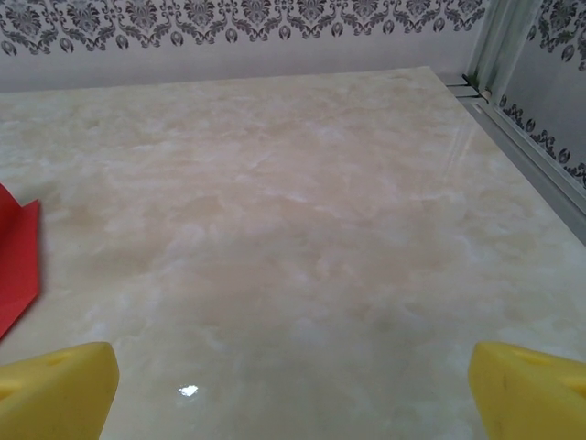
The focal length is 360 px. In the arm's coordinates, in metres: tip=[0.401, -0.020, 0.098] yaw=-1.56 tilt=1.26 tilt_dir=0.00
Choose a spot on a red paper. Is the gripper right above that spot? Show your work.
Red paper: at (19, 220)
Going straight down, the gripper lands: below the image
Gap right in the image ≈ -0.189 m
Gap up in the image ≈ 0.140 m
Image right, in the arm's axes = (cos(yaw), sin(yaw)) = (cos(-1.56), sin(-1.56)) = (0.011, -1.000)
Image up, in the arm's axes = (-sin(yaw), cos(yaw)) = (1.000, 0.011)
Move = gap right · image right + gap up · image up = -0.189 · (0.011, -1.000) + 0.140 · (1.000, 0.011) = (0.138, 0.191) m
Goal = tip + move = (0.401, -0.020) + (0.138, 0.191) = (0.539, 0.171) m
Distance to move = √(0.138² + 0.191²) = 0.236 m
Lined up (within 0.02 m)? 0.236 ≥ 0.02, so no
